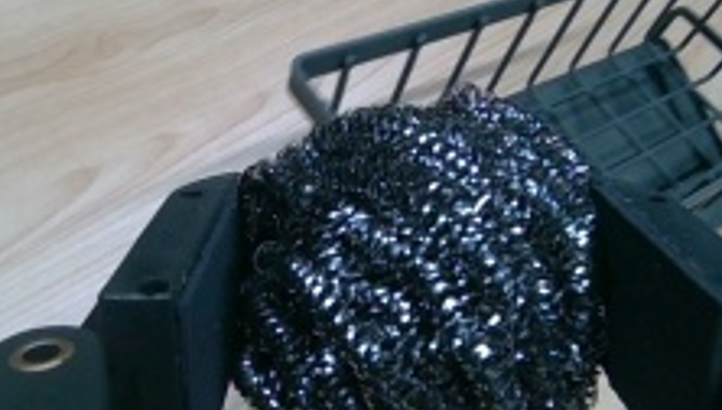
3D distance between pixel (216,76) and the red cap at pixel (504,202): not visible
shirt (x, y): can't see any shirt
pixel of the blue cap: not in the image
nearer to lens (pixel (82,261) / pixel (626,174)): pixel (82,261)
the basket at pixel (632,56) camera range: 13.5 in
